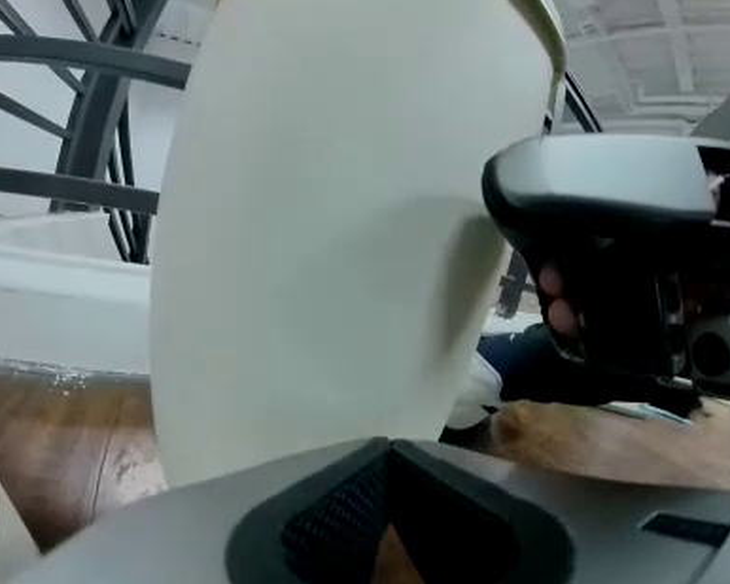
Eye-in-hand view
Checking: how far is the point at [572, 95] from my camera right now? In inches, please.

roughly 32.6 in

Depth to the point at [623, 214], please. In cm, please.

roughly 6.7 cm

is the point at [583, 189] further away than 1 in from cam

yes

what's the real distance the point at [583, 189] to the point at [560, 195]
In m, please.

roughly 0.008 m

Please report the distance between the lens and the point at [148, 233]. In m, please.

roughly 2.371 m

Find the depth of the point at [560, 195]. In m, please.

roughly 0.077 m

